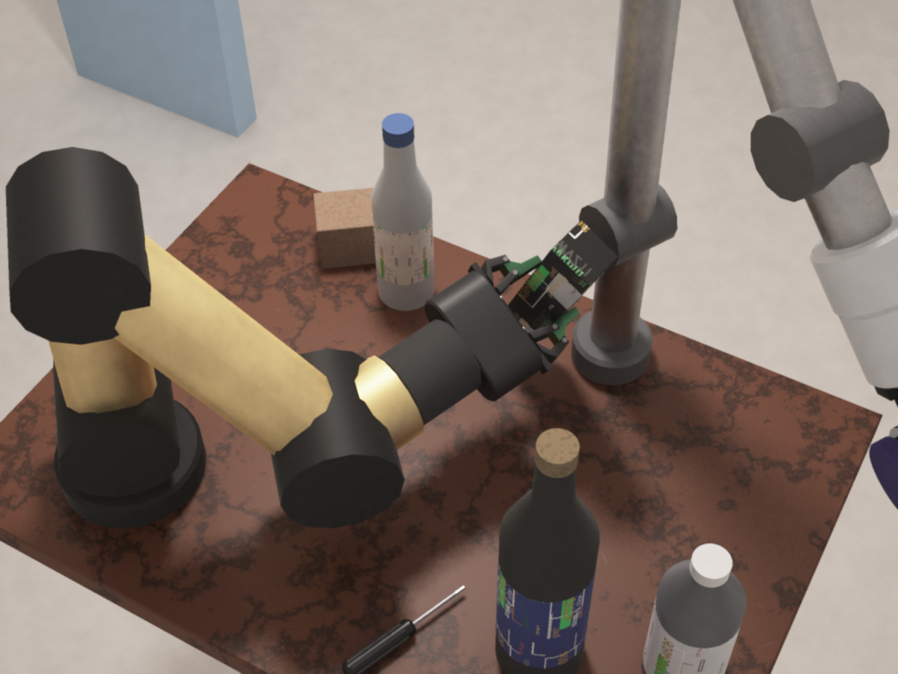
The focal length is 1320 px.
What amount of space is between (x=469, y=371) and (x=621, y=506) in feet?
0.692

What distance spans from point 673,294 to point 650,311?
0.220 feet

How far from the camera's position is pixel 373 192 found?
4.251 feet

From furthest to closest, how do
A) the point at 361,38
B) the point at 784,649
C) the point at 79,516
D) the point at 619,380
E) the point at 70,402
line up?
the point at 361,38 → the point at 784,649 → the point at 619,380 → the point at 79,516 → the point at 70,402

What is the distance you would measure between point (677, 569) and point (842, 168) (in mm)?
345

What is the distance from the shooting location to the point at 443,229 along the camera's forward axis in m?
2.769

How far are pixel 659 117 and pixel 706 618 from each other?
403mm

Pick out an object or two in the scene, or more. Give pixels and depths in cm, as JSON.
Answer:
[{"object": "box", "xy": [562, 278], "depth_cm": 113.9}]

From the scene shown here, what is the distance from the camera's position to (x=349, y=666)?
1113 millimetres

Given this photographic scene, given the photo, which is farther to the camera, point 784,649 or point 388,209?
point 784,649

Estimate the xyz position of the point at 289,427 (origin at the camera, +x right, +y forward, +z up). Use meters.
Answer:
(-0.130, 1.082, -0.074)

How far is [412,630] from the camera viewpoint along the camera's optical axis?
3.732 feet

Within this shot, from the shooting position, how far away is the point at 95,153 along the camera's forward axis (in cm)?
103.8

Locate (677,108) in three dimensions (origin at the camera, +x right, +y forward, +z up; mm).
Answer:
(521, 3011, 521)

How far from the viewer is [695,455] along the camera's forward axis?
49.93 inches

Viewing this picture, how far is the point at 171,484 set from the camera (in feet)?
3.974

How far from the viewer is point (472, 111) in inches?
118.48

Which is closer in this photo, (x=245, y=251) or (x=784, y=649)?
(x=245, y=251)
